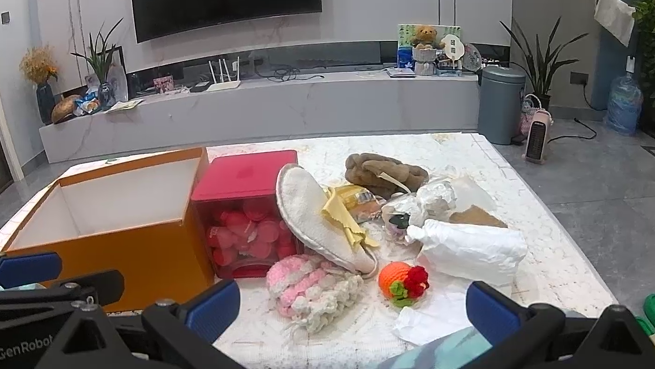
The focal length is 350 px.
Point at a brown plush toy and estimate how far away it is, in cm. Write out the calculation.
Pixel: (363, 168)
Edges: (378, 195), (390, 158)
Apparent size = √((390 − 378)² + (195 − 158)²) = 39 px
Real size ≈ 5.7 cm
Distance = focal length × real size ÷ apparent size = 350 × 5.7 ÷ 39 = 51.2 cm
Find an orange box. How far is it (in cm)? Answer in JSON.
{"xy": [129, 216], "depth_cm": 49.4}
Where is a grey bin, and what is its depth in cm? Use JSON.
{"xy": [501, 85], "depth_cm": 160.3}
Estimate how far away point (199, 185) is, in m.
0.378
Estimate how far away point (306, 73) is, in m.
1.944
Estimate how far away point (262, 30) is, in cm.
182.6
